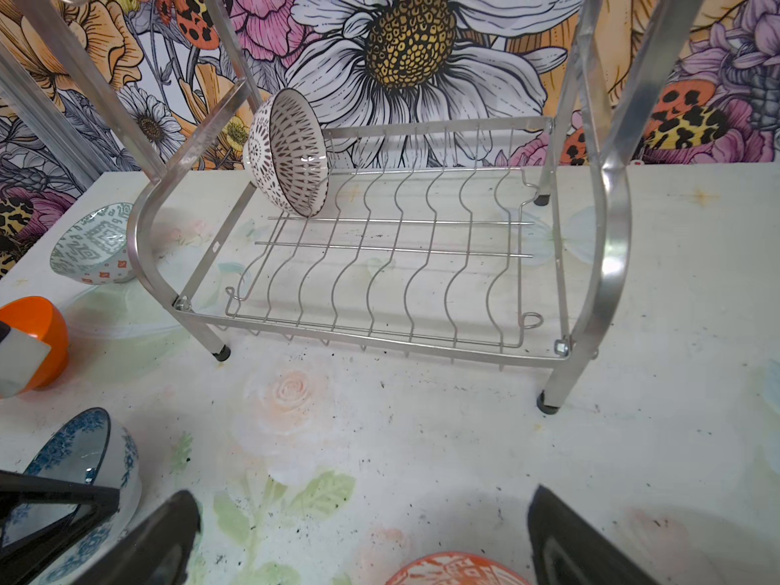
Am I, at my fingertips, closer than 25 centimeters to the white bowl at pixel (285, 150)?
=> no
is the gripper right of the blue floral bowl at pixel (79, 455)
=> yes
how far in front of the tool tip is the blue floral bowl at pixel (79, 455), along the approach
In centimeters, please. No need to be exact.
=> 15 centimeters
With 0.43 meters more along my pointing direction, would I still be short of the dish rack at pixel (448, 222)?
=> no
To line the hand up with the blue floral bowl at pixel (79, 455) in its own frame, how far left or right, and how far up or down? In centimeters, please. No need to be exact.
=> 24 centimeters to the left and 14 centimeters down
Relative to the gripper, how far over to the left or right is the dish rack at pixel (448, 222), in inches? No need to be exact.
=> 4 inches to the right
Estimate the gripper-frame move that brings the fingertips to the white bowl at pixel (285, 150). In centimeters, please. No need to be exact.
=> 8 centimeters to the left, 7 centimeters up and 36 centimeters forward
